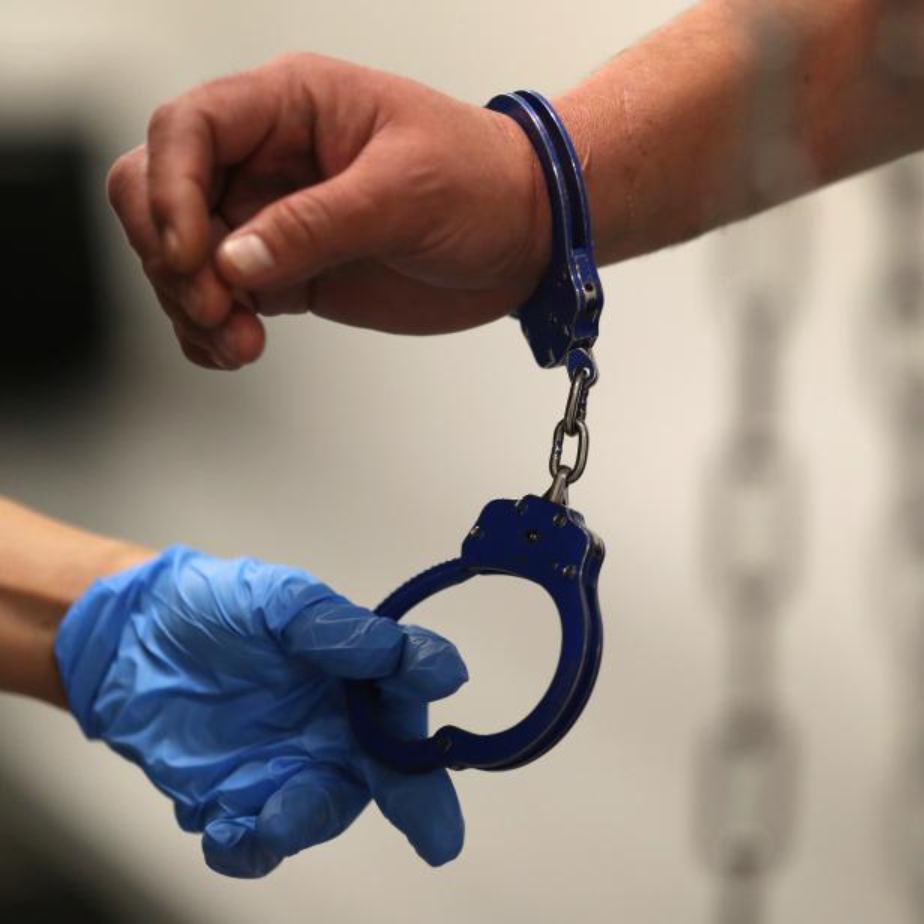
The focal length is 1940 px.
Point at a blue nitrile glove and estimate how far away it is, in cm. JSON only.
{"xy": [257, 702], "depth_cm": 63.2}
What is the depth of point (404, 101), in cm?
54.8
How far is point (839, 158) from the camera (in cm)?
65.6
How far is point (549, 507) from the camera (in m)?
0.537
